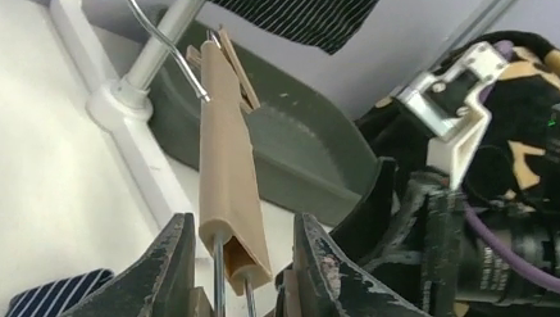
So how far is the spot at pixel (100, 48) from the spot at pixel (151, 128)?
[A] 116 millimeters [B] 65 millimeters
[A]

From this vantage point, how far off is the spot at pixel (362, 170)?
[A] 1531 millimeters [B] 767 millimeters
[B]

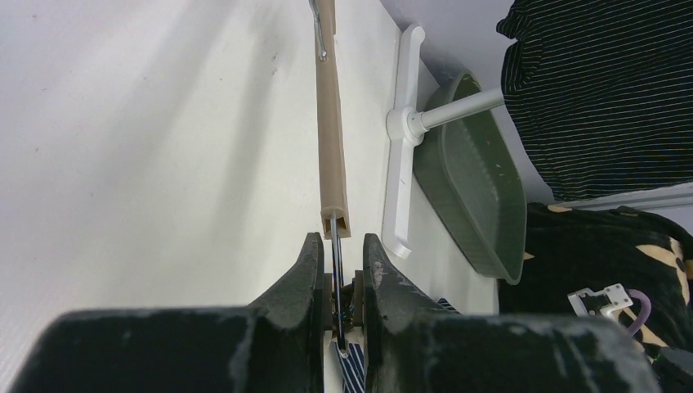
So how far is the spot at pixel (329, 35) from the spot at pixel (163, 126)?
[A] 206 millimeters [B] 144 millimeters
[B]

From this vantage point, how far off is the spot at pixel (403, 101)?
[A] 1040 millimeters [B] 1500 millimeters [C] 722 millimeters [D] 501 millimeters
[D]

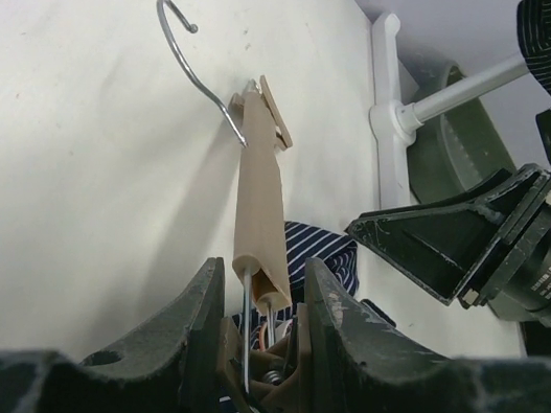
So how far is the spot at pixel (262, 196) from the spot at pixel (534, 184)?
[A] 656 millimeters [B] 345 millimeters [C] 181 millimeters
[C]

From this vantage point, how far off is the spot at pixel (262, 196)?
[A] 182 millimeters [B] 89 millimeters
[A]

